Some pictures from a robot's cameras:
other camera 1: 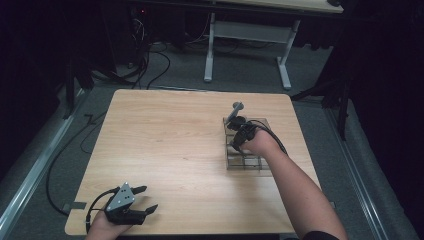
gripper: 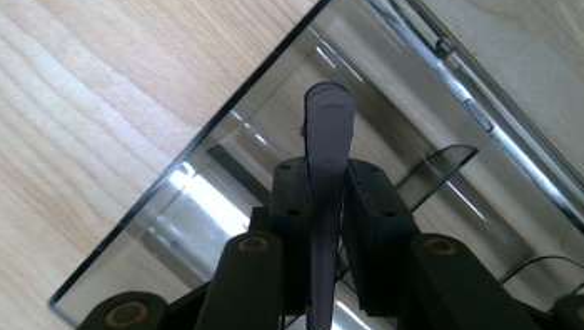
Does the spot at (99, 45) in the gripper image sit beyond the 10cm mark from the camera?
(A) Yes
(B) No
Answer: A
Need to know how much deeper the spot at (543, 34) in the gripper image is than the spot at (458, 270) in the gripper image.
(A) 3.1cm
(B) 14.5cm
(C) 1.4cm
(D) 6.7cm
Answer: D
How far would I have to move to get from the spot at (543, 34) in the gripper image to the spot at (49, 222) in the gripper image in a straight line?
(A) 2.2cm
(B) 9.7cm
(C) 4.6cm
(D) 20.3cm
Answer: D
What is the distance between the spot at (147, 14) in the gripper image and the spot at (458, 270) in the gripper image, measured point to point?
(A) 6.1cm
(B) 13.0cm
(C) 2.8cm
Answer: B
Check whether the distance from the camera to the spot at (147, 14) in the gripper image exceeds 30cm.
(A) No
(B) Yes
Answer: A
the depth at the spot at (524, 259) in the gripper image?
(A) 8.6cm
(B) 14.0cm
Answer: B
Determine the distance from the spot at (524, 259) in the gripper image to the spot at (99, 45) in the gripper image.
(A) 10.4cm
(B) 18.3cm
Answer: B
